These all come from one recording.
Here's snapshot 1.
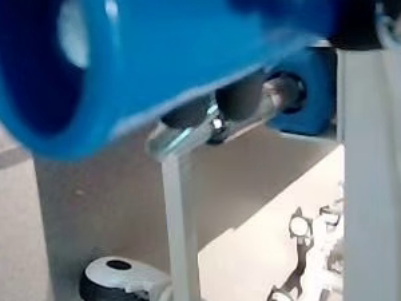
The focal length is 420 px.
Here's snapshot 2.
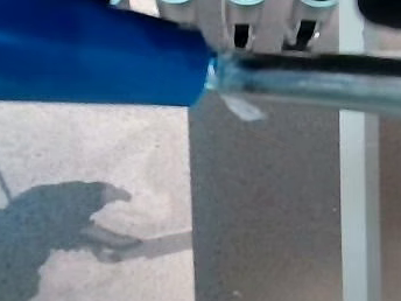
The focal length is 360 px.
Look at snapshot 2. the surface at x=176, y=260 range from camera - 0.460 meters
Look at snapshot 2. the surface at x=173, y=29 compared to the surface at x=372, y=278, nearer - The surface at x=173, y=29
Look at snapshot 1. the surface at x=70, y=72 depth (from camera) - 0.073 meters
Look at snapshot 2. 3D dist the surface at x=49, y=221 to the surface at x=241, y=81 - 0.348 meters
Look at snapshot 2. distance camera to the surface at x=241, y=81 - 0.104 meters
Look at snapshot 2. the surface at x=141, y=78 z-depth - 0.104 meters
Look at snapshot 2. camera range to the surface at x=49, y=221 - 0.392 meters
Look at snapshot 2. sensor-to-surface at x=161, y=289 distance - 0.447 meters
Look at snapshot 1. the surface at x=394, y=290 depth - 0.249 meters
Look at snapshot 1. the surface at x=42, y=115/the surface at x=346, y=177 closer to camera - The surface at x=42, y=115
